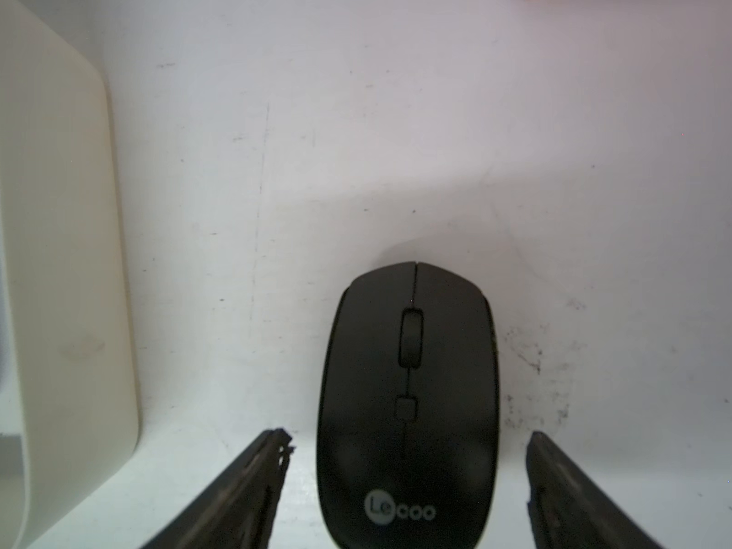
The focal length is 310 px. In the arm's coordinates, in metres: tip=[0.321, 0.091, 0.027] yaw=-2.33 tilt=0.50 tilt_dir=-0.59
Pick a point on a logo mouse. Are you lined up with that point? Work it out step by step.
Logo mouse: at (382, 509)
Where the gripper would land: (397, 448)
Error right in the picture ≈ -0.004 m
Error up in the picture ≈ -0.013 m
Picture right, in the arm's axes = (cos(yaw), sin(yaw)) = (cos(-2.33), sin(-2.33)) = (-0.688, -0.725)
Picture up, in the arm's axes = (-sin(yaw), cos(yaw)) = (0.725, -0.688)
Move = error right × picture right + error up × picture up = -0.004 × (-0.688, -0.725) + (-0.013) × (0.725, -0.688) = (-0.007, 0.012) m
Goal = tip + move = (0.321, 0.091) + (-0.007, 0.012) = (0.314, 0.103) m
Distance to move = √((-0.007)² + 0.012²) = 0.014 m
Lined up (within 0.02 m)? 0.014 < 0.02, so yes
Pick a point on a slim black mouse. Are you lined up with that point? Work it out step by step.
Slim black mouse: at (410, 395)
Where the gripper would land: (397, 448)
Error right in the picture ≈ 0.004 m
Error up in the picture ≈ 0.016 m
Picture right, in the arm's axes = (cos(yaw), sin(yaw)) = (cos(-2.33), sin(-2.33)) = (-0.688, -0.725)
Picture up, in the arm's axes = (-sin(yaw), cos(yaw)) = (0.725, -0.688)
Move = error right × picture right + error up × picture up = 0.004 × (-0.688, -0.725) + 0.016 × (0.725, -0.688) = (0.009, -0.014) m
Goal = tip + move = (0.321, 0.091) + (0.009, -0.014) = (0.330, 0.077) m
Distance to move = √(0.009² + (-0.014)²) = 0.017 m
Lined up (within 0.02 m)? 0.017 < 0.02, so yes
